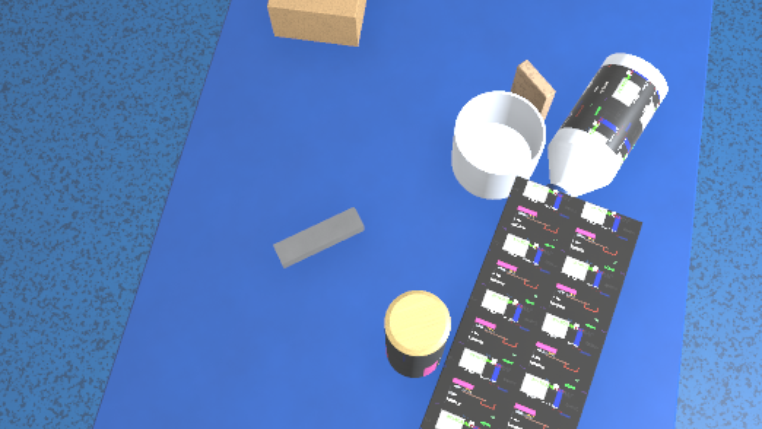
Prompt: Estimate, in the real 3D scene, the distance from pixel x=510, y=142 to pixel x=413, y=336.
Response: 27.4 cm

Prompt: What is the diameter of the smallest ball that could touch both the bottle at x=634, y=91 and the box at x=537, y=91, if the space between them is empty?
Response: 2.0 cm

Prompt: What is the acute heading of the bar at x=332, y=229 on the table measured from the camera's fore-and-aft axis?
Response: 66 degrees

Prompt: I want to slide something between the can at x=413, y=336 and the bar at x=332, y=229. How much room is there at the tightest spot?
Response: 10.0 cm

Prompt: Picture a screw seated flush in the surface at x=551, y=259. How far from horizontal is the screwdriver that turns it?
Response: 90 degrees

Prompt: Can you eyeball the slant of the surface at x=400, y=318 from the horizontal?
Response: 0 degrees

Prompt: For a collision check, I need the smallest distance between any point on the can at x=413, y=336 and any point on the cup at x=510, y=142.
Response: 13.8 cm

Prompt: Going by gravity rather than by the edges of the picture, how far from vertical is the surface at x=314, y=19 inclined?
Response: 1 degree

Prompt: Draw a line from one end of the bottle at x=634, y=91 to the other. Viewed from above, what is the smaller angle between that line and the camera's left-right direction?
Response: 55 degrees

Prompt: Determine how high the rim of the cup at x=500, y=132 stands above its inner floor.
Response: 6.6 cm

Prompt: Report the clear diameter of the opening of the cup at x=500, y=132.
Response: 8.1 cm

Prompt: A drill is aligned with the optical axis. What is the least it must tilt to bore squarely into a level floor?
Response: 18 degrees

